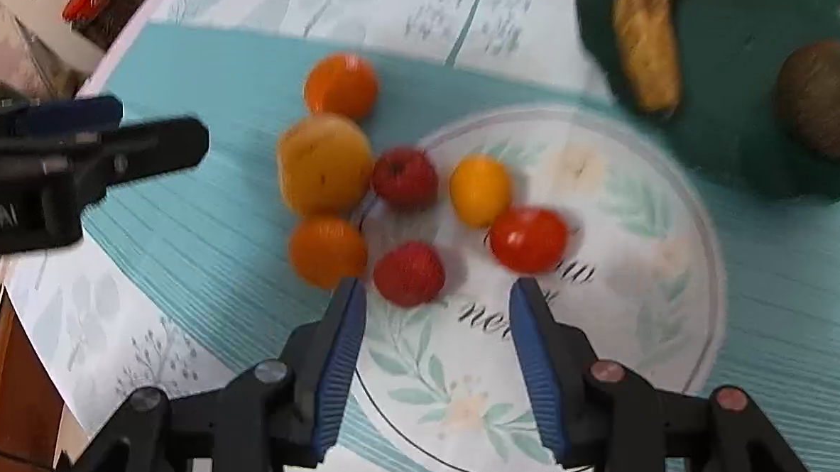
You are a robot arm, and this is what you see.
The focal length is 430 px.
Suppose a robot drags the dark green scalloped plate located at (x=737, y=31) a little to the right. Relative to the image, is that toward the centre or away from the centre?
away from the centre
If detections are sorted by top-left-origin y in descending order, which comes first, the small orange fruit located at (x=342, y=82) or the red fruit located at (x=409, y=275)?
the red fruit
